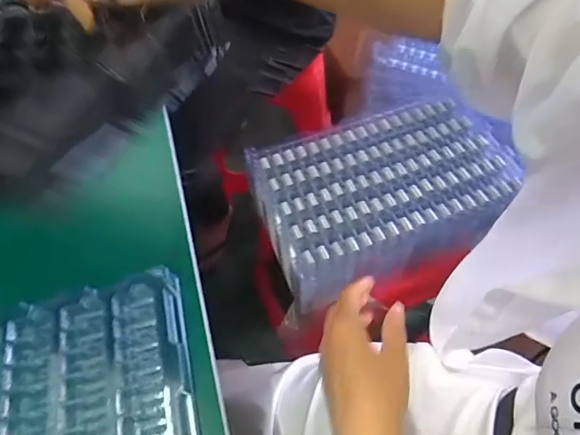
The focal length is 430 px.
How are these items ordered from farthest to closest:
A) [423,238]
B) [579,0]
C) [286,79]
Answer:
1. [286,79]
2. [423,238]
3. [579,0]

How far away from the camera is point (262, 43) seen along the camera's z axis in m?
0.806

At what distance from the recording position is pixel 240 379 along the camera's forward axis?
1.929ft

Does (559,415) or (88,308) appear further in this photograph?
(88,308)

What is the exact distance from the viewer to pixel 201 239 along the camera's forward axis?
1153mm

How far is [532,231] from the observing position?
1.004 feet

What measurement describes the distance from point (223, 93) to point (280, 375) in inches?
20.38

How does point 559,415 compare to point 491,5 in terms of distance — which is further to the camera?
point 491,5

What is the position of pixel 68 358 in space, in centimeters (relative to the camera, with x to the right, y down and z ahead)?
(-18.1, 11.5, 35.5)

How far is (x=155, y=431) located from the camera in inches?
12.91

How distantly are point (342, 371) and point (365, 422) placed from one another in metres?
0.035

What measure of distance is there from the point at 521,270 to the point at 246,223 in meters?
0.913

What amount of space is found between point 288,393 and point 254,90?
0.554 m

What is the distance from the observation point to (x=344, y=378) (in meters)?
0.302

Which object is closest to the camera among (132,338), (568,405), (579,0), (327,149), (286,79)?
(568,405)

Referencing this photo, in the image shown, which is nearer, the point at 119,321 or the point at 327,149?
the point at 119,321

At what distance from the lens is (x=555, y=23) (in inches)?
10.21

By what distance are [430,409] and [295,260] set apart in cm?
23.1

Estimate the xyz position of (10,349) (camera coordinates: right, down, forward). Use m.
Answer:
(-0.228, 0.108, 0.353)

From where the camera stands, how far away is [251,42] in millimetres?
804

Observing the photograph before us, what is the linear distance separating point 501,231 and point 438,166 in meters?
0.312

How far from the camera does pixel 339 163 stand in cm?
64.2

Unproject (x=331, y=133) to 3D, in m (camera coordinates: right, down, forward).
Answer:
(0.065, -0.129, 0.666)
